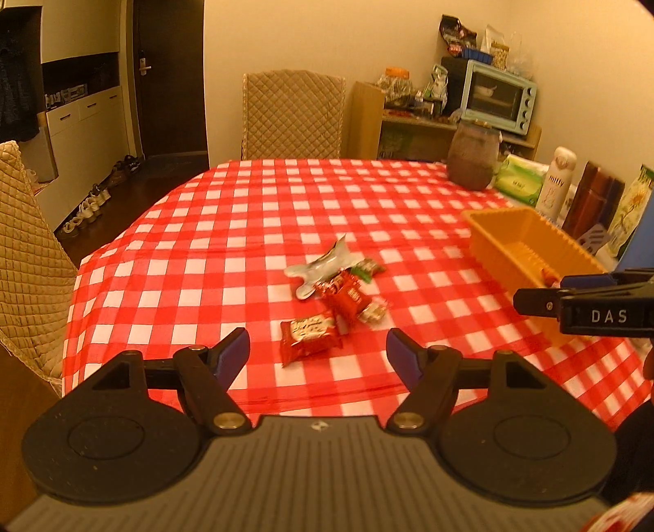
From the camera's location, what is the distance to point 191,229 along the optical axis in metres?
0.457

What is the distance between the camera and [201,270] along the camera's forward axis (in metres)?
0.383

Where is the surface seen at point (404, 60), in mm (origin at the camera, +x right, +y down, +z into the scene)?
(428, -981, 1243)

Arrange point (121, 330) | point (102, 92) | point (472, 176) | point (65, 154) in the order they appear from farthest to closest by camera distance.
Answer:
point (102, 92) > point (65, 154) > point (472, 176) > point (121, 330)

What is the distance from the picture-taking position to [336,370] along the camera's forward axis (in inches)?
11.12

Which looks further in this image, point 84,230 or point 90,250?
point 84,230

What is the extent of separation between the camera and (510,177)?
670 millimetres

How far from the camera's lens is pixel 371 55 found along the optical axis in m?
1.221

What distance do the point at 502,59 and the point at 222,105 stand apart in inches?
53.93

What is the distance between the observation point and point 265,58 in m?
1.182

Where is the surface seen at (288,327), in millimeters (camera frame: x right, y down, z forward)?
(-30, 68, 297)

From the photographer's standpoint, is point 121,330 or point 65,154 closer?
point 121,330

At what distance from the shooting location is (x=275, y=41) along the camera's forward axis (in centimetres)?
114.1

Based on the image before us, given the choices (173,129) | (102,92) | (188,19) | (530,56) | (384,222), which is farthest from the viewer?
(173,129)

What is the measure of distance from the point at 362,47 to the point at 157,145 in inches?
97.18

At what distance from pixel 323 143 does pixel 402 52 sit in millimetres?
651

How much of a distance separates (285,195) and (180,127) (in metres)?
2.767

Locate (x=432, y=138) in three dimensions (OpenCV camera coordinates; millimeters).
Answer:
(620, -650, 1485)

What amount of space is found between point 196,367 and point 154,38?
3336mm

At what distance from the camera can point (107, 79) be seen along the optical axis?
1.962m

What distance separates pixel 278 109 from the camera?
1143 millimetres

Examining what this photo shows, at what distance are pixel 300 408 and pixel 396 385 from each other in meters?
0.094

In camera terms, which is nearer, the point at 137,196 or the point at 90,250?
the point at 90,250
